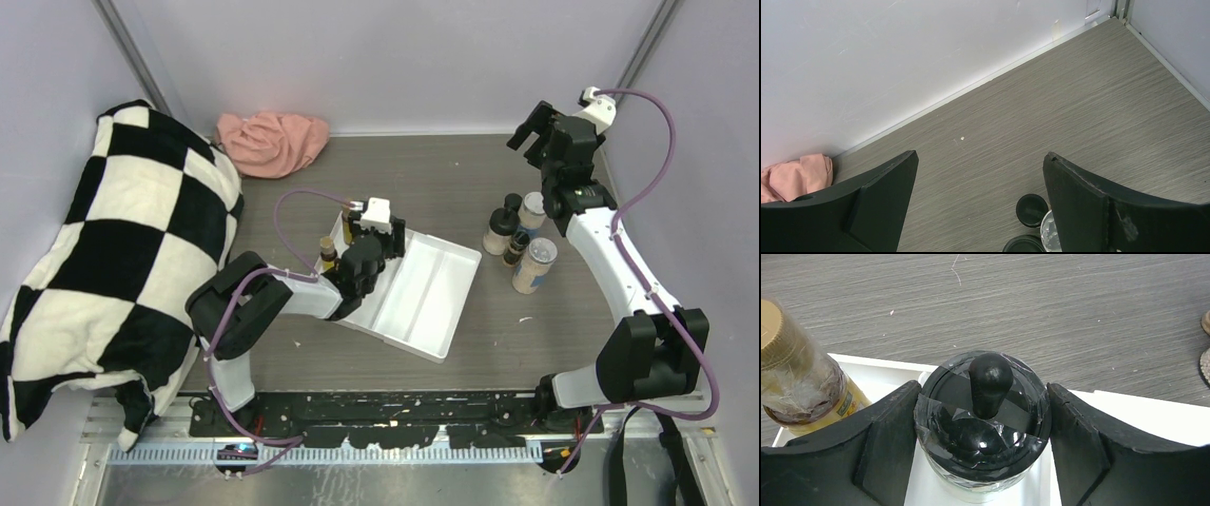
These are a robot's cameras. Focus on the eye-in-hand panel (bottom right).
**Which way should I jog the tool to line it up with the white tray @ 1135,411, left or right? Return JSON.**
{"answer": "right"}

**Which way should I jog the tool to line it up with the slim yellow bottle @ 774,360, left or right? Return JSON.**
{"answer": "left"}

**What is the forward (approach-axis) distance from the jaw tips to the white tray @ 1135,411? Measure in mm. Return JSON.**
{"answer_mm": 30}

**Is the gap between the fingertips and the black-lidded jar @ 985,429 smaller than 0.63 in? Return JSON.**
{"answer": false}

